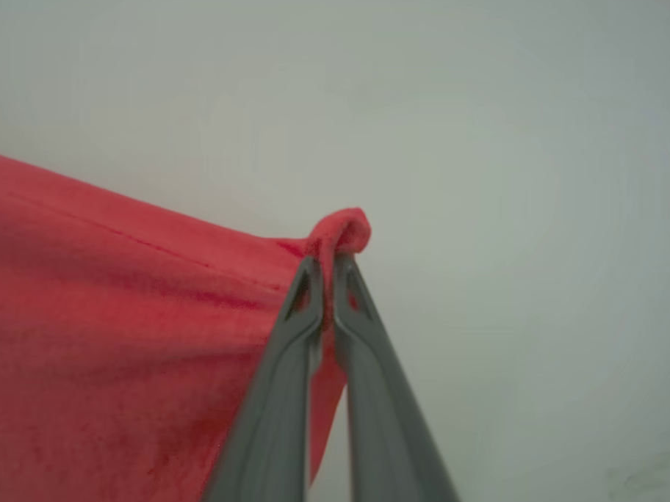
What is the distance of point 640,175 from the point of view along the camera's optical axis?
0.924ft

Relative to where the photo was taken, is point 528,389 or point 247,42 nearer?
point 247,42

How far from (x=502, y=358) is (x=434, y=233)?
0.431 ft

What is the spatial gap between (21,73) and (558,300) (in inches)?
20.10

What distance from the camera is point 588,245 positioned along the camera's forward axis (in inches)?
11.67

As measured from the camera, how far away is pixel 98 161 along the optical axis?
0.982 feet

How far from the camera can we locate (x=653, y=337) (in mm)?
318

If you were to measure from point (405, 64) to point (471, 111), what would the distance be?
0.061m

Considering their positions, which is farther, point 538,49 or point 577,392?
point 577,392

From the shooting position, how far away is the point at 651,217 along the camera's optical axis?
0.290 m

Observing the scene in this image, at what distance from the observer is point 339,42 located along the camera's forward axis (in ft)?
0.841

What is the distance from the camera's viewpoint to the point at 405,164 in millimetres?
280

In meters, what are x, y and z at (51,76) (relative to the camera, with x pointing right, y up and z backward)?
(-0.247, 0.152, -0.296)

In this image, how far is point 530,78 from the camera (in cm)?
26.4

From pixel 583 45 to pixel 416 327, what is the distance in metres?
0.249

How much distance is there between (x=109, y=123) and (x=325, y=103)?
18.5 centimetres

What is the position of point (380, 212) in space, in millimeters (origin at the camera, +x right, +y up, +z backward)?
(37, 31, -290)

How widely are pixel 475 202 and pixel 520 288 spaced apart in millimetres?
84

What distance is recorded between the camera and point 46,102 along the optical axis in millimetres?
302

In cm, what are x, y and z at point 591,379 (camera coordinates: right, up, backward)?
(23.2, -11.7, -32.8)

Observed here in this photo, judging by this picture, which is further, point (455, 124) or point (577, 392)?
point (577, 392)
